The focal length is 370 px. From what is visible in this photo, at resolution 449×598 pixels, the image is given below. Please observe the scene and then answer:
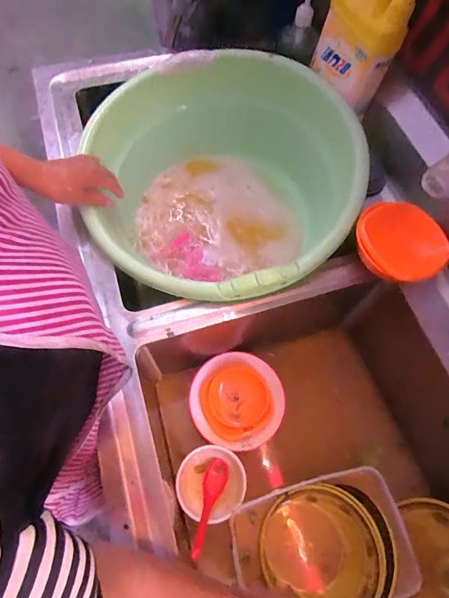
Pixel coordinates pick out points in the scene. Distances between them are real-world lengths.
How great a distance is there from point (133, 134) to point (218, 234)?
28.6 cm

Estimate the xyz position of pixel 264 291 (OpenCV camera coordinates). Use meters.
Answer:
(0.057, -0.011, 0.521)

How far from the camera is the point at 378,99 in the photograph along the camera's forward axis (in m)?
0.596

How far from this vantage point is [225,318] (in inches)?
20.61

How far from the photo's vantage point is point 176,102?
2.471ft

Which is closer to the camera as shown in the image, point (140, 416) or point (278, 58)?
point (140, 416)

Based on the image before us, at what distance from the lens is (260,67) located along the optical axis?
2.199ft

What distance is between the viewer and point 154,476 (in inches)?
17.87

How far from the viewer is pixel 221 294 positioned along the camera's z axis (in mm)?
515

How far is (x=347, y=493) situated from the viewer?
56.3 centimetres

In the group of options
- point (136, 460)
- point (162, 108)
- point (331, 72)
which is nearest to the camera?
point (136, 460)

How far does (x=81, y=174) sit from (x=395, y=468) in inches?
28.02

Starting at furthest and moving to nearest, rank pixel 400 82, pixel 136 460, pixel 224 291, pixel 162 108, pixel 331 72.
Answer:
pixel 162 108, pixel 331 72, pixel 400 82, pixel 224 291, pixel 136 460

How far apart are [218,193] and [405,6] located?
1.413 feet

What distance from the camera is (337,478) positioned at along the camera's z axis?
0.595 m

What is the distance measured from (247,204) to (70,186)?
38.6 cm

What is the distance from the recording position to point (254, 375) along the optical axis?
67.0cm

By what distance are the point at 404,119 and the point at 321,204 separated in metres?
0.193

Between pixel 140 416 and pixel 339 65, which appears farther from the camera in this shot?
pixel 339 65

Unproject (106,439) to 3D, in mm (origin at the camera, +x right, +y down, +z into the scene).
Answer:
(-143, 170, 447)

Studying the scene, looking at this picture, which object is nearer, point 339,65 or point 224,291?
point 224,291

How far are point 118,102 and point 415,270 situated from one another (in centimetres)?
64.0

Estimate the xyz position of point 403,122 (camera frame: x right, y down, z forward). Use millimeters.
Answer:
(284, -280, 584)
